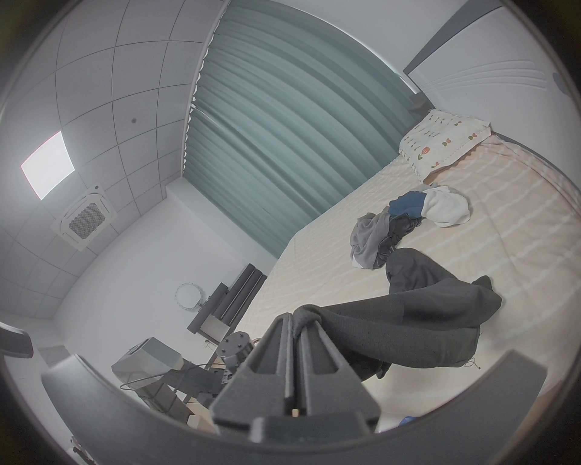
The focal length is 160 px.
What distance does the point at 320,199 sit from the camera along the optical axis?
1.983 m

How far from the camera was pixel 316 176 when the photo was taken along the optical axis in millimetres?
1790

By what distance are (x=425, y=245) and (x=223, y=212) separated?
329.9 centimetres

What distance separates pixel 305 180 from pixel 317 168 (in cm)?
23.6

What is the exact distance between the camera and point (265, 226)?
281.6 centimetres

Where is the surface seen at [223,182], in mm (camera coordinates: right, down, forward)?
(-1162, -876, 2530)

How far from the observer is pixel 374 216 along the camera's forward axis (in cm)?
58.8

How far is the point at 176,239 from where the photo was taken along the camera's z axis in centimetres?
272.4

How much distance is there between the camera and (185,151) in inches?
94.92

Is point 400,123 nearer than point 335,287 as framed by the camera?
No

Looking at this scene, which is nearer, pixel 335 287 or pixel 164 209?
pixel 335 287

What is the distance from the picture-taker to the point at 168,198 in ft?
9.418

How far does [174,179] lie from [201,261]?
1817 millimetres

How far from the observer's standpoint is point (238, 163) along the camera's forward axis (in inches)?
83.95

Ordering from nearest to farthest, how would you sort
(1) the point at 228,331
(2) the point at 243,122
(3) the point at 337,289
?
(3) the point at 337,289 < (2) the point at 243,122 < (1) the point at 228,331

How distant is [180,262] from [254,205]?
72.08 inches

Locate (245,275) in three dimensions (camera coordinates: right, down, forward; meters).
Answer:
(-0.862, 0.810, 2.902)

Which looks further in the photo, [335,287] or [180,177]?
[180,177]

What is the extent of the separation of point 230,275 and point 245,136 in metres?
2.536

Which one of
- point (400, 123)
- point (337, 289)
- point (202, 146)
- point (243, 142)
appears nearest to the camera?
point (337, 289)

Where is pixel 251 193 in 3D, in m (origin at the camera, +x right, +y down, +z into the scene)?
(-0.613, -0.630, 2.421)

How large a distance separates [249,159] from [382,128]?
1657mm

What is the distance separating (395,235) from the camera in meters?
0.529
